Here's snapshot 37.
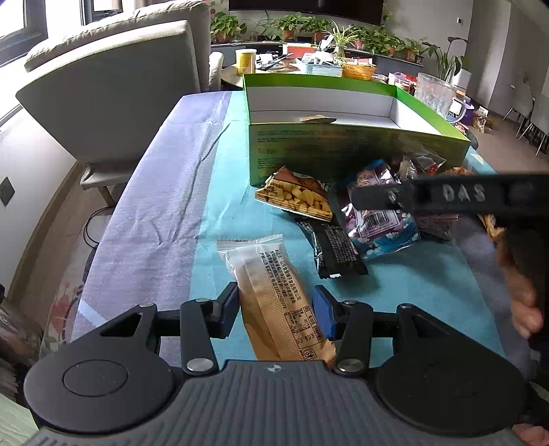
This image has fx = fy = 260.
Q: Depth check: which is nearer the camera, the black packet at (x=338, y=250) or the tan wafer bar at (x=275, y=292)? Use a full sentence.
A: The black packet at (x=338, y=250) and the tan wafer bar at (x=275, y=292) differ in depth, and the closer of them is the tan wafer bar.
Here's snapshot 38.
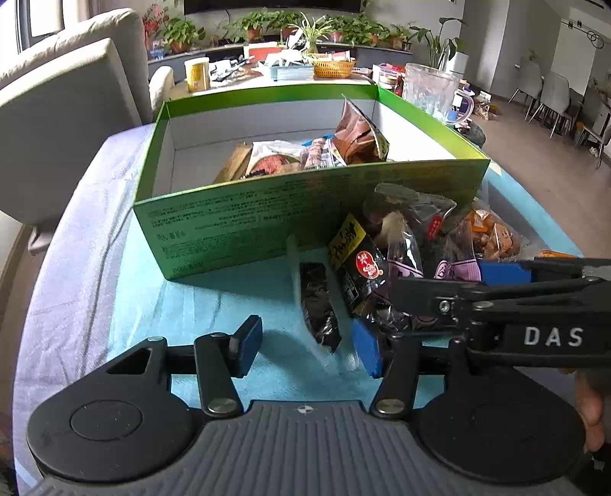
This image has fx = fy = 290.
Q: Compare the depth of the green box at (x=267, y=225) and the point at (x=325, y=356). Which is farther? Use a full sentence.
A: As for the green box at (x=267, y=225) and the point at (x=325, y=356), the farther away is the green box at (x=267, y=225).
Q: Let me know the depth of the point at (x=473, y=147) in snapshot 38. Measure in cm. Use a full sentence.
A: Looking through the camera, the point at (x=473, y=147) in snapshot 38 is about 21.3 cm away.
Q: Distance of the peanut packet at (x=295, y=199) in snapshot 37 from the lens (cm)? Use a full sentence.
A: The peanut packet at (x=295, y=199) in snapshot 37 is at a depth of 21.1 cm.
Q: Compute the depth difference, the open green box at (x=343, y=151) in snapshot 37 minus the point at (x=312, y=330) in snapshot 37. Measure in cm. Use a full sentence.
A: Along the optical axis, the open green box at (x=343, y=151) in snapshot 37 lies beyond the point at (x=312, y=330) in snapshot 37 by 10.4 cm.
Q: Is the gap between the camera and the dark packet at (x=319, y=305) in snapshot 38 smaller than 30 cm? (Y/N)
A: Y
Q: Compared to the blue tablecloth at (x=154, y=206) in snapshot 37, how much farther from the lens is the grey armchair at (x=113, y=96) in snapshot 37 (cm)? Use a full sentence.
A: Relative to the camera, the grey armchair at (x=113, y=96) in snapshot 37 is deeper than the blue tablecloth at (x=154, y=206) in snapshot 37 by 29.3 cm.
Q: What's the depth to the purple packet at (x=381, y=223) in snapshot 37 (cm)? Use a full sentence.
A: Measured from the camera, the purple packet at (x=381, y=223) in snapshot 37 is 19.6 cm away.
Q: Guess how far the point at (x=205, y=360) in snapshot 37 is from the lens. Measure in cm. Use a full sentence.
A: The point at (x=205, y=360) in snapshot 37 appears at a camera distance of 6.2 cm.
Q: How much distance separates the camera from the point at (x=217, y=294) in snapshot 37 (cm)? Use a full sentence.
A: Along the camera's viewing axis, the point at (x=217, y=294) in snapshot 37 is 17.1 cm out.
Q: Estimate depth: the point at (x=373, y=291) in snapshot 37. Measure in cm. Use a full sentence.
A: The point at (x=373, y=291) in snapshot 37 lies at roughly 17.6 cm from the camera.
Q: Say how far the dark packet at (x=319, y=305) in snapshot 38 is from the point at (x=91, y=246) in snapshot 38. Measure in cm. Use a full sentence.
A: Measured point to point, the dark packet at (x=319, y=305) in snapshot 38 and the point at (x=91, y=246) in snapshot 38 are 20.4 cm apart.
